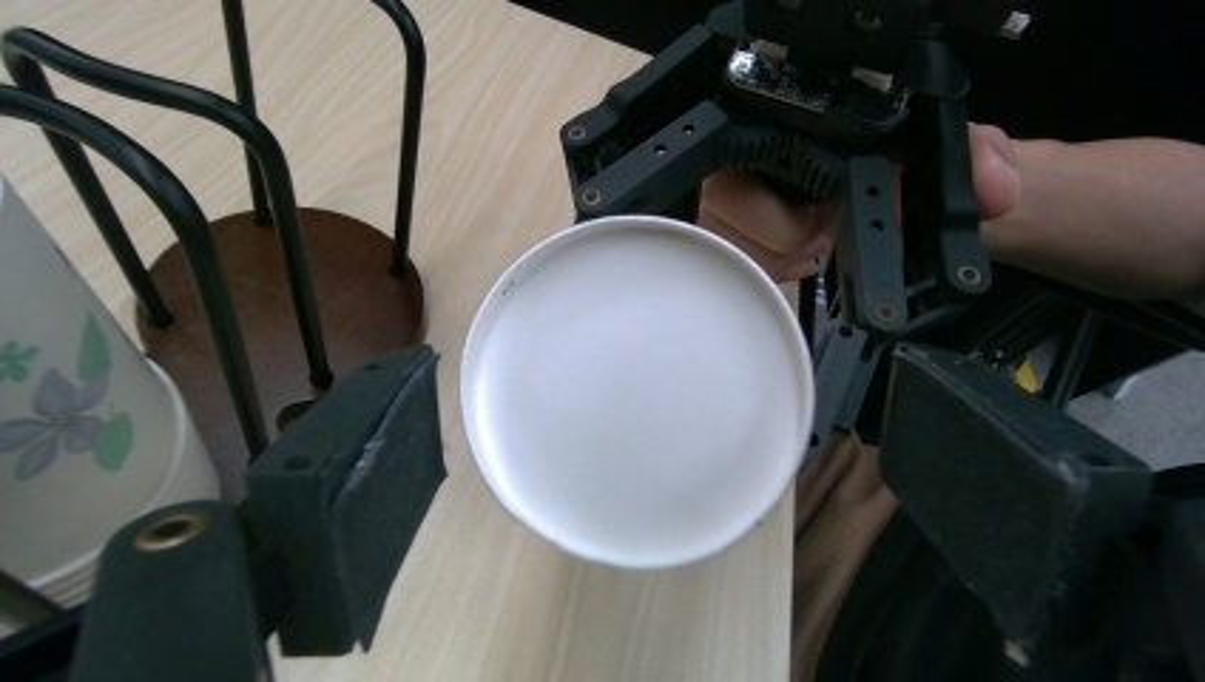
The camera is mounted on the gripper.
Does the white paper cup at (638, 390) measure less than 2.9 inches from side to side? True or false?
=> True
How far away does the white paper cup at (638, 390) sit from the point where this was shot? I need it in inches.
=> 3.6 inches
